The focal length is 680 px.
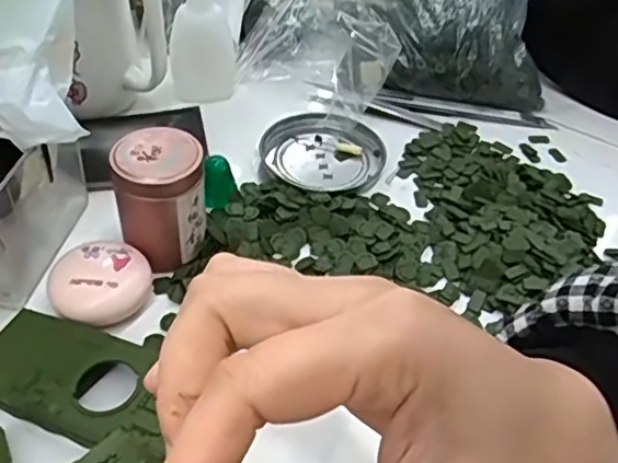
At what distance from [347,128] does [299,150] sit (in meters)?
0.038

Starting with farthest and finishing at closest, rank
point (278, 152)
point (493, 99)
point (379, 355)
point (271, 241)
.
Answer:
point (493, 99), point (278, 152), point (271, 241), point (379, 355)

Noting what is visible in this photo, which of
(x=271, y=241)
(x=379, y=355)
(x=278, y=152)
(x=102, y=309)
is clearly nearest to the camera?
(x=379, y=355)

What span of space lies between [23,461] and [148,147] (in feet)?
0.502

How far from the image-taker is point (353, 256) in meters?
0.374

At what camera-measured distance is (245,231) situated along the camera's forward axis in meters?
0.376

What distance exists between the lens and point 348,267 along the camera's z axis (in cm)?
37.1

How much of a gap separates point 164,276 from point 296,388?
22.1 cm

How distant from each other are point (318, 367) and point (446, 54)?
0.366m

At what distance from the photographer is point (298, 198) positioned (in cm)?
40.0

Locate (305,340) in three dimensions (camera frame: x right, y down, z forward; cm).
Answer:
(-0.1, 2.5, 15.7)

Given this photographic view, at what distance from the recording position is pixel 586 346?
0.220 meters

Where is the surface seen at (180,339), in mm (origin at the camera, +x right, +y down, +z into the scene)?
(-32, 27, 169)

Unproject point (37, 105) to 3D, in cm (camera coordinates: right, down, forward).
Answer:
(-12.1, -5.6, 30.3)

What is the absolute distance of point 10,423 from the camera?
11.61 inches

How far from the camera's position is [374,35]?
0.428 m

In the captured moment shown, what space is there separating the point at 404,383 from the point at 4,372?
0.209m

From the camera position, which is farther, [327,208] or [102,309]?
[327,208]

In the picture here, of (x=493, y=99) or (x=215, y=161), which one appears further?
(x=493, y=99)

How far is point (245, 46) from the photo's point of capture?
50.8cm

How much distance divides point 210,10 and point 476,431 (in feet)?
1.185

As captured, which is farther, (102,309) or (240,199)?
(240,199)

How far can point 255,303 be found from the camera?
17.2cm
